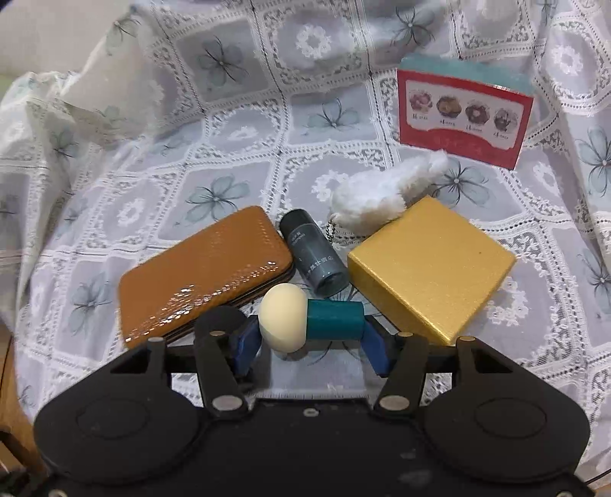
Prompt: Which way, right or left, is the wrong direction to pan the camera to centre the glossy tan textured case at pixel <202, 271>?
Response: right

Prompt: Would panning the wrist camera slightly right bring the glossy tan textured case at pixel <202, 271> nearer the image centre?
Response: no

